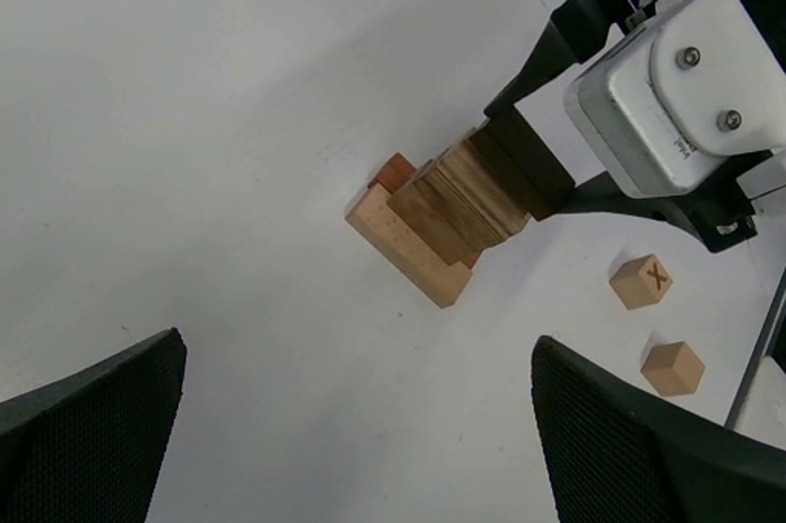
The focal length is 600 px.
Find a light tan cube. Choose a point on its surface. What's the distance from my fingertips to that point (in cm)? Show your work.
Where the fingertips would meet: at (353, 344), depth ≈ 14.9 cm
Light tan cube: at (672, 368), depth ≈ 45.8 cm
Forward = object depth − fingertip depth = 45.8 − 14.9 = 30.9 cm
Right of the fingertips ≈ 23.2 cm
Down from the fingertips ≈ 5.5 cm
Straight-line distance = √(forward² + right² + down²) = √(30.9² + 23.2² + 5.5²) = 39.0 cm
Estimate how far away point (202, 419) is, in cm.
31.5
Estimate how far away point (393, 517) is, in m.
0.351
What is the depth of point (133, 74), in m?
0.347
